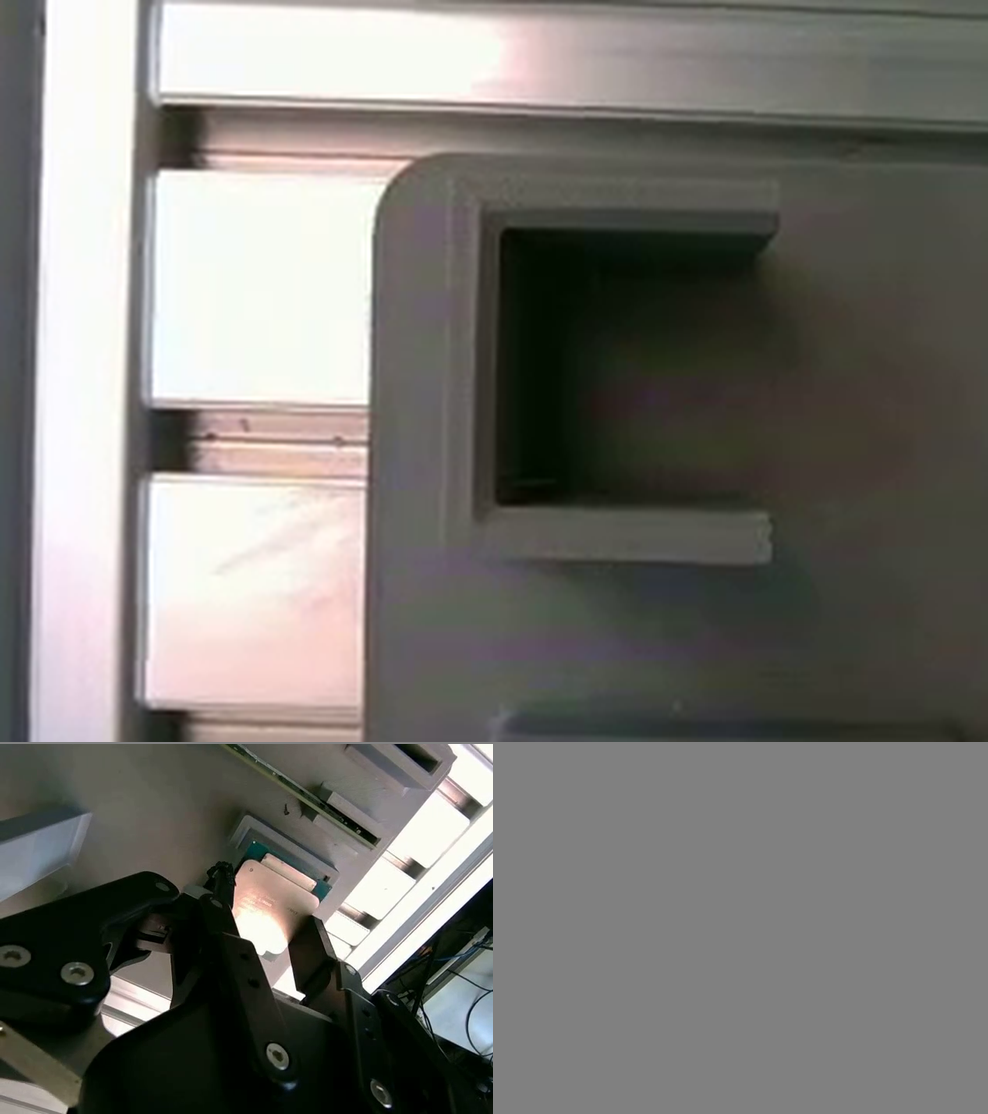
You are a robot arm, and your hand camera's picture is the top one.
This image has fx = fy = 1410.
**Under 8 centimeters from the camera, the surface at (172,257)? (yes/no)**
No.

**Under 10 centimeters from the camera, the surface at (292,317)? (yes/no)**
No.

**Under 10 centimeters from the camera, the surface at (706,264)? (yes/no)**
No.

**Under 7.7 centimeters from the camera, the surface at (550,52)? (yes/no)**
No.

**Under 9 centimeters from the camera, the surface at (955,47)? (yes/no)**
No.

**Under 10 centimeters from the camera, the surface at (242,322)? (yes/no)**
No.

